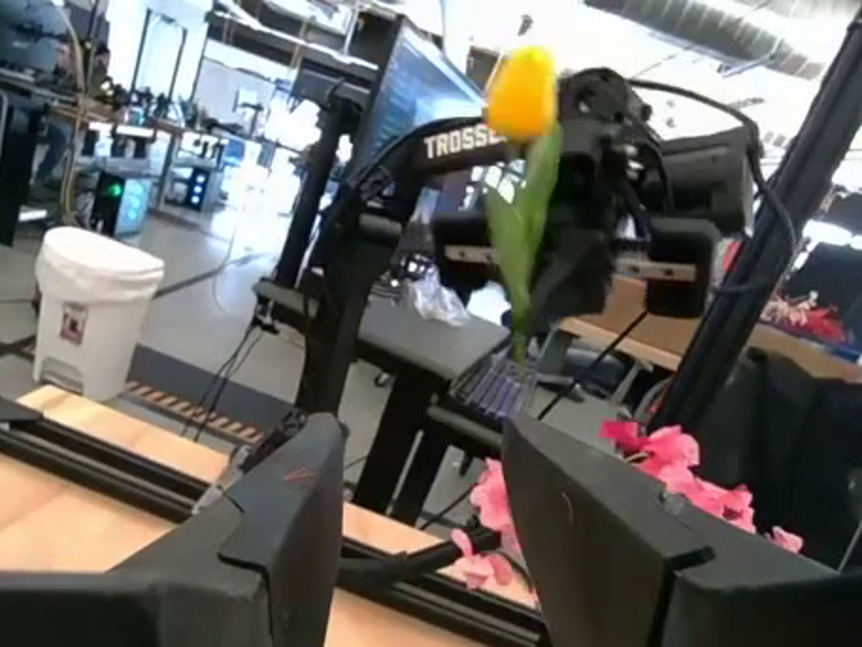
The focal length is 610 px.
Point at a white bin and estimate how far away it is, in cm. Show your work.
Location: (99, 274)
Edges: (41, 298), (137, 331)
Apparent size = √((137 - 41)² + (331 - 298)²) = 102 px
Physical size ≈ 39.2 cm
Depth = focal length · physical size / apparent size = 610 · 39.2 / 102 = 234.4 cm
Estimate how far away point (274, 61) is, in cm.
510.4
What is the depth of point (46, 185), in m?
4.646
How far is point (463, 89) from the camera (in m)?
1.315
